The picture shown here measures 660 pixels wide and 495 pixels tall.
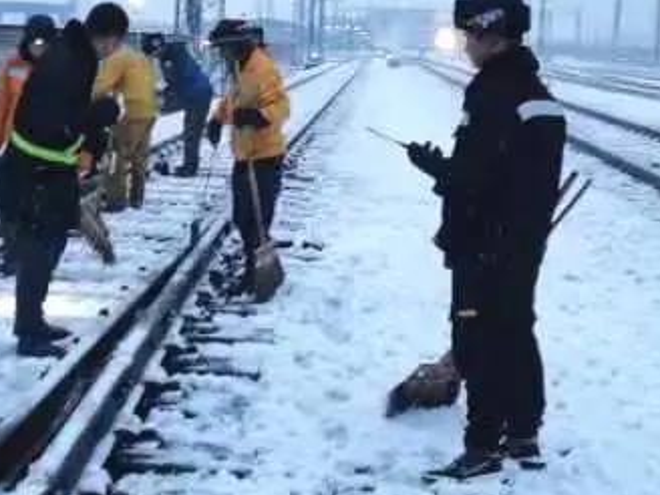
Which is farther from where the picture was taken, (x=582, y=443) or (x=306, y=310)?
(x=306, y=310)

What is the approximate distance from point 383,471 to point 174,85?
11432 mm

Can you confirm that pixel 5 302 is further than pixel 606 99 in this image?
No

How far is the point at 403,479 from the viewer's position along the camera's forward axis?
5.29 m

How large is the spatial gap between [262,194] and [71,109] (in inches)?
96.1

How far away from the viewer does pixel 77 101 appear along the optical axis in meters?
6.65

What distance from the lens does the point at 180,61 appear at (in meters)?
15.5

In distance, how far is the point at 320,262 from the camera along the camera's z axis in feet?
33.2

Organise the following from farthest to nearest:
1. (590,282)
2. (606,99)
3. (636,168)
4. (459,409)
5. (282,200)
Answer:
(606,99) → (636,168) → (282,200) → (590,282) → (459,409)

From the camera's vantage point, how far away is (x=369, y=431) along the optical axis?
5885mm

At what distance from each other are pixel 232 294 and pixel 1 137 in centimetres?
223

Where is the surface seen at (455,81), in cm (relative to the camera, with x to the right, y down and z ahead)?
(525, -702, 5054)

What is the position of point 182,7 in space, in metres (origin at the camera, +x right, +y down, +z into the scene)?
(-4.45, -7.25, 35.20)

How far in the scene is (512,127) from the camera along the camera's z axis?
5.22m

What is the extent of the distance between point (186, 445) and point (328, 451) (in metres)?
0.65

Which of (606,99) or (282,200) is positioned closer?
(282,200)

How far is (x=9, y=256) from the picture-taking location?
8.98m

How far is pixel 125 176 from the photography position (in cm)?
1241

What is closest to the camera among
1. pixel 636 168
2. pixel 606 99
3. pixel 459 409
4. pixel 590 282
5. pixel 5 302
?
pixel 459 409

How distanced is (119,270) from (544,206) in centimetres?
478

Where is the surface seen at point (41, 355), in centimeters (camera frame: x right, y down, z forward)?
(-164, 61, 673)

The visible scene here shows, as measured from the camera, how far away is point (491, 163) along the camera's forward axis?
535 centimetres

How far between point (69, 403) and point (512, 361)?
2.11 meters
